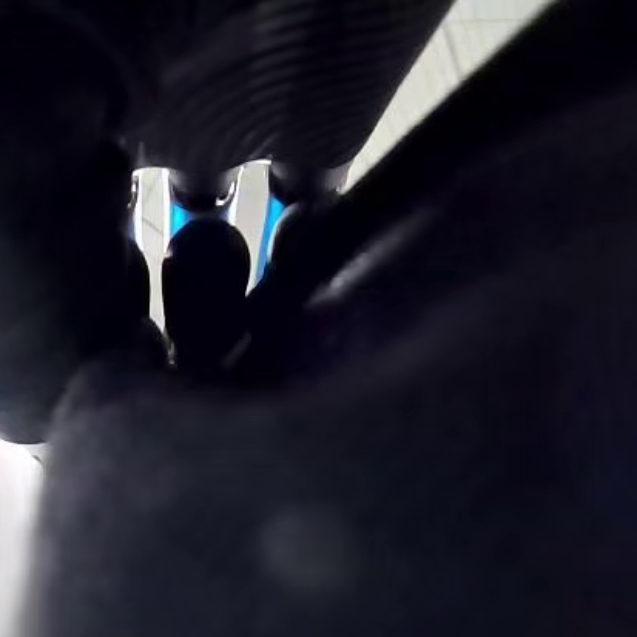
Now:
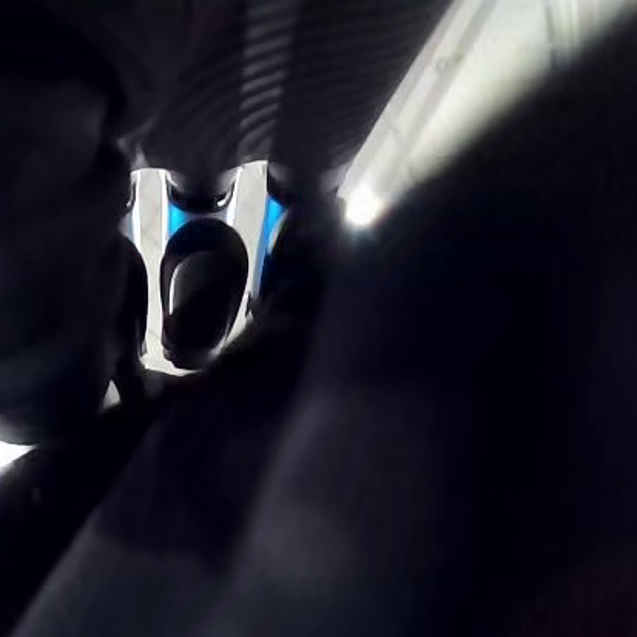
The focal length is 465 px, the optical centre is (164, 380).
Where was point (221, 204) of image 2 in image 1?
on the gripper
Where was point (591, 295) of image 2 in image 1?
out of view
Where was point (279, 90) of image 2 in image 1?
on the gripper
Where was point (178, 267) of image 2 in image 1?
on the gripper
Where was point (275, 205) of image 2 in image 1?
on the gripper
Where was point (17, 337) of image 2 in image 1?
on the gripper
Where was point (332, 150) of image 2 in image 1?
on the gripper
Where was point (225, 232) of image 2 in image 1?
on the gripper
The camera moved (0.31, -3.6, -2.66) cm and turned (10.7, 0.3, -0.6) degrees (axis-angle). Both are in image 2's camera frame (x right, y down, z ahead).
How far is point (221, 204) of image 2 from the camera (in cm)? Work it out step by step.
Match in image 1: it moves with the camera, so can't triangulate
Depth by eye ≈ 10.8 cm
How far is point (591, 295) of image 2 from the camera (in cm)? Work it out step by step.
Match in image 1: out of view, so can't triangulate
Depth by eye ≈ 6.5 cm
